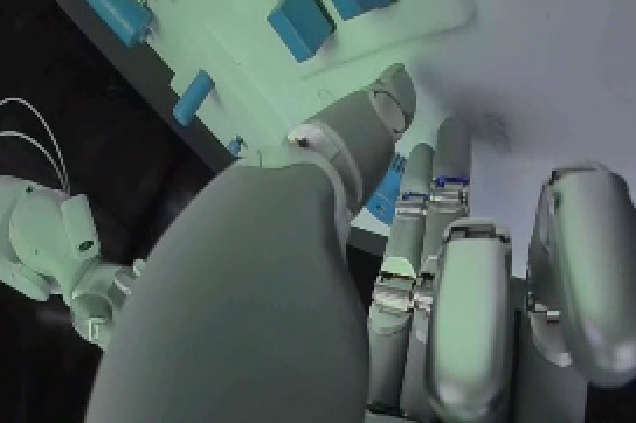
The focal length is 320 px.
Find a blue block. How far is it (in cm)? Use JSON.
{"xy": [300, 17], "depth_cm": 11.6}
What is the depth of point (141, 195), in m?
1.228
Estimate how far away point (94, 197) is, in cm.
115.5
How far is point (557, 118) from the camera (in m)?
0.103
